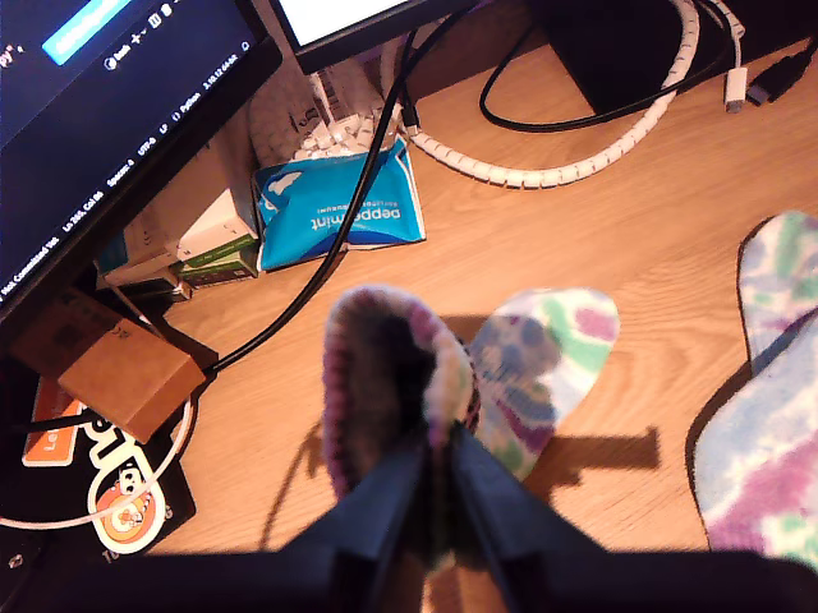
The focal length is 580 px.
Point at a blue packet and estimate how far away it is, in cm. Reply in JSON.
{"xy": [304, 194], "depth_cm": 39.5}
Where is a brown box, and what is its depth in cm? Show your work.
Location: (109, 363)
Edges: (82, 401), (134, 324)
Span in pixels = √((134 - 82)² + (401 - 324)²) = 93 px
Real span ≈ 5.3 cm
Distance from the camera = focal length · real span / span in pixels = 580 · 5.3 / 93 = 33.1 cm
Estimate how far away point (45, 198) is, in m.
0.263
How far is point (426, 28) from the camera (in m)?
0.451
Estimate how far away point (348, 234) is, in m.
0.387
